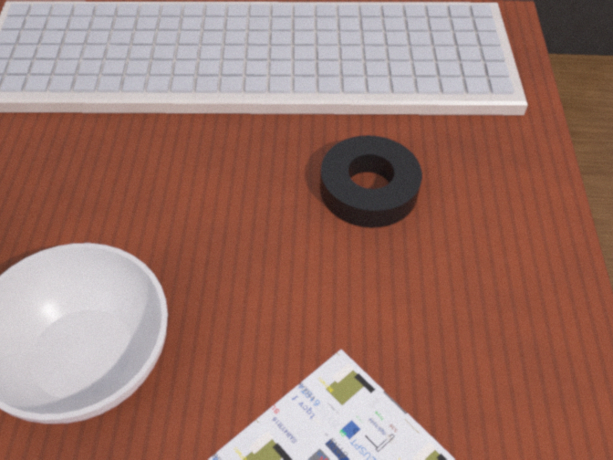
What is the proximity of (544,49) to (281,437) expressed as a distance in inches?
15.86

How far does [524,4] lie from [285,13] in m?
0.219

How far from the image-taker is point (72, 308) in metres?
0.423

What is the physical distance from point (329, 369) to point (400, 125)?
0.701 ft

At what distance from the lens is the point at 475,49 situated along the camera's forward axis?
56.6 centimetres

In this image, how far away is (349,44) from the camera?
0.568 m

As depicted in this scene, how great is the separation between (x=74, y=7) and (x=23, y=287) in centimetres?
29.7

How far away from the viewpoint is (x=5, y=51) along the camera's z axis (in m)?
0.553

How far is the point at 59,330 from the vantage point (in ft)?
1.362

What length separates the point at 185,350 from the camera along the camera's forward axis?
0.414 meters

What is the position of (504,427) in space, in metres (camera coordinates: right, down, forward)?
(0.111, 0.110, 0.392)

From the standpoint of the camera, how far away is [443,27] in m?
0.583

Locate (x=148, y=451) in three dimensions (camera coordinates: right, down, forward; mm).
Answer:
(-87, 122, 376)

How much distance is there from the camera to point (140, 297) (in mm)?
414

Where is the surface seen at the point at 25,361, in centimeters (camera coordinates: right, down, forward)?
(-16.5, 7.8, 40.0)

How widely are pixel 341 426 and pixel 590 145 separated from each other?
5.150 ft

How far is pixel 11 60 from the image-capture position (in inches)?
21.52

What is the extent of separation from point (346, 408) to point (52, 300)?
19.0 centimetres
